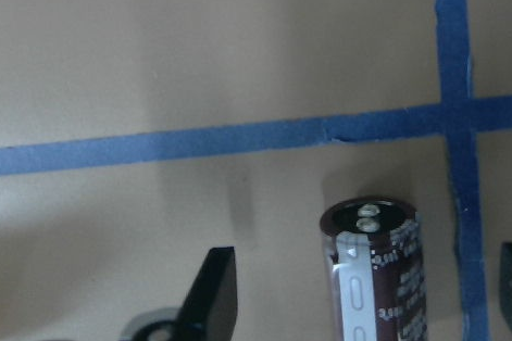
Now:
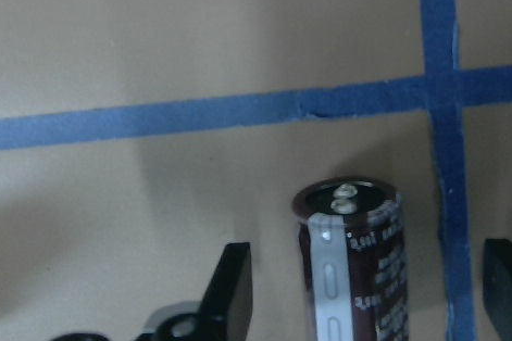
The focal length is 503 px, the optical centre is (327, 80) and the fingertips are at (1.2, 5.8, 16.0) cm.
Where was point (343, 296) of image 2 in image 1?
[368, 308]
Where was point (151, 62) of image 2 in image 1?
[190, 91]
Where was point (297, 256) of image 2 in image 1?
[325, 270]
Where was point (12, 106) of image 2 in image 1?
[64, 131]
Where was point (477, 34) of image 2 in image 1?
[490, 66]
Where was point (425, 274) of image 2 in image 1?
[442, 286]
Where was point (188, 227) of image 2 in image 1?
[223, 242]
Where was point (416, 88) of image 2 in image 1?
[433, 115]
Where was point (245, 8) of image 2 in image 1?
[275, 43]
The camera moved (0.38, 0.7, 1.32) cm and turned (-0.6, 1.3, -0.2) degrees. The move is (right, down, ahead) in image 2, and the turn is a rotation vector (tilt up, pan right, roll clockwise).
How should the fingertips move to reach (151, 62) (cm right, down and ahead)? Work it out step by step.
In image 1: (190, 91)
Lens distortion: small
Corrected for the turn = (190, 91) rotated by (0.6, -1.3, 0.2) degrees = (178, 85)
Parallax in x = 178 - 151 = 27 px
Pixels from centre = 178 - 327 = -149 px
Depth = (focal length * move right - pixels from centre * move ahead) / parallax = (503 * 0.38 - (-149) * 1.32) / 27 = (191.14 - (-196.68)) / 27 = 387.82 / 27 = 14.4 cm
Right of the camera = (x - centre x) * depth / focal length = (151 - 327) * 14.4 / 503 = -5.0 cm
Down from the camera = (y - centre y) * depth / focal length = (62 - 80) * 14.4 / 503 = -0.5 cm
Offset = (right, down, depth) - fingertips = (-5.0, -0.5, 14.4) - (1.2, 5.8, 16.0) = (-6.2, -6.3, -1.6) cm
Between the fingers? no
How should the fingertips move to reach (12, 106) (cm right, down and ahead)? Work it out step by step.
In image 1: (64, 131)
Lens distortion: small
Corrected for the turn = (64, 131) rotated by (0.6, -1.3, 0.2) degrees = (49, 125)
Parallax in x = 49 - 12 = 37 px
Pixels from centre = 49 - 327 = -278 px
Depth = (focal length * move right - pixels from centre * move ahead) / parallax = (503 * 0.38 - (-278) * 1.32) / 37 = (191.14 - (-366.96)) / 37 = 558.1 / 37 = 15.1 cm
Right of the camera = (x - centre x) * depth / focal length = (12 - 327) * 15.1 / 503 = -9.5 cm
Down from the camera = (y - centre y) * depth / focal length = (106 - 80) * 15.1 / 503 = 0.8 cm
Offset = (right, down, depth) - fingertips = (-9.5, 0.8, 15.1) - (1.2, 5.8, 16.0) = (-10.7, -5.0, -0.9) cm
Between the fingers? no
